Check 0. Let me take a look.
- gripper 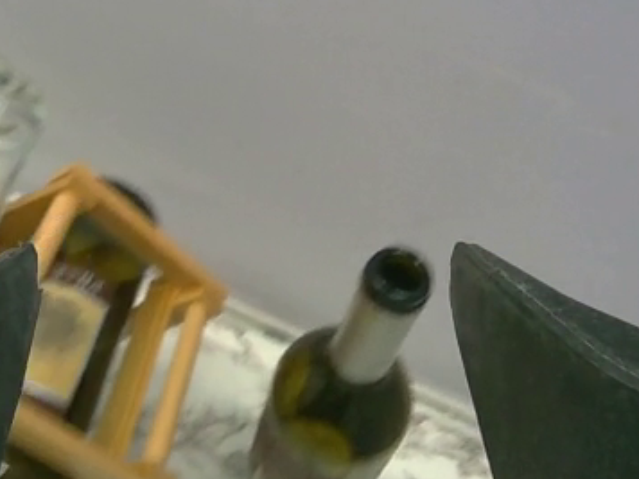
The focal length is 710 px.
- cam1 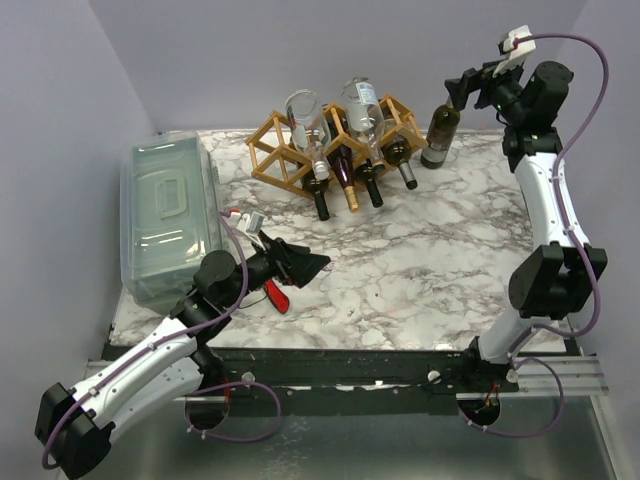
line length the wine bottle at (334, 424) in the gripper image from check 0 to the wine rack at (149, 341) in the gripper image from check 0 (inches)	5
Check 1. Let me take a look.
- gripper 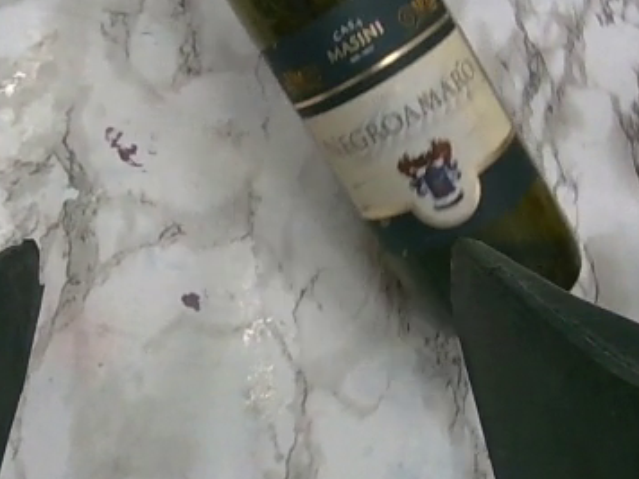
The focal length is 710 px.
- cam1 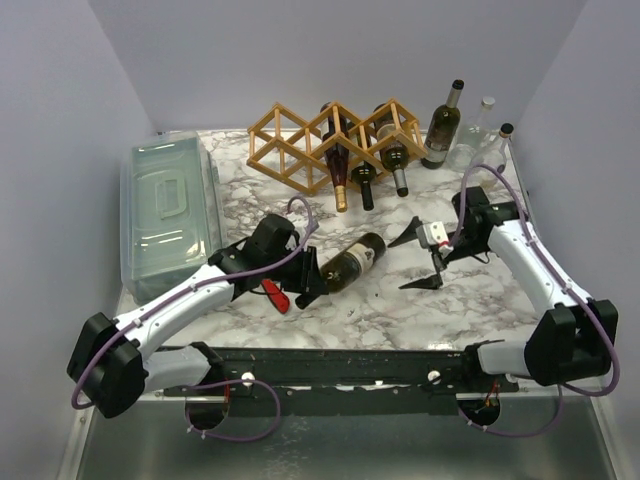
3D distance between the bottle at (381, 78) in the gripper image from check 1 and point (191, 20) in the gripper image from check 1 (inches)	6
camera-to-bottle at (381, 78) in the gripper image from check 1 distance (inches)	10
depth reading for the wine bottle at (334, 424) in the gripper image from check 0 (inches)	14
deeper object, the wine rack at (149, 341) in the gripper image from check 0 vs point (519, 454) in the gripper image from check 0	wine rack at (149, 341) in the gripper image from check 0
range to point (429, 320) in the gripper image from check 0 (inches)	22
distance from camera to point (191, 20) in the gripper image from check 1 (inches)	14
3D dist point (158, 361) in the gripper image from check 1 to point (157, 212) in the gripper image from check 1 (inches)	3
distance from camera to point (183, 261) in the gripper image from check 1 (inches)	13
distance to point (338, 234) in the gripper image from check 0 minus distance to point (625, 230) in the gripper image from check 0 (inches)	4
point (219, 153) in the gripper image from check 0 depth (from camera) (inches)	19
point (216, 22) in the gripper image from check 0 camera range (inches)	16
